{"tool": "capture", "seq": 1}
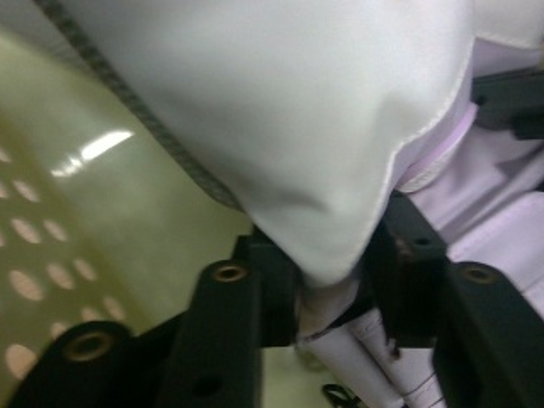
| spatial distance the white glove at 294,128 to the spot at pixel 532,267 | 0.068 m |
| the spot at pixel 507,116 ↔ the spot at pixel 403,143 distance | 0.029 m |
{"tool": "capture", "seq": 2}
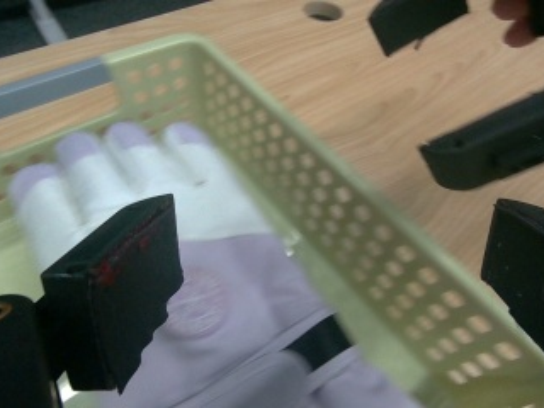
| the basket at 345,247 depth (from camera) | 0.215 m |
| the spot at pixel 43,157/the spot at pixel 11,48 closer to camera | the spot at pixel 43,157 |
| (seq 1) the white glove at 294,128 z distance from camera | 0.072 m |
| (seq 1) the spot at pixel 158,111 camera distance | 0.076 m |
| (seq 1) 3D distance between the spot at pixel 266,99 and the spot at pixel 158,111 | 0.023 m |
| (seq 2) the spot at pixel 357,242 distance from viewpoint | 0.204 m |
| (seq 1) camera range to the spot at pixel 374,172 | 0.077 m |
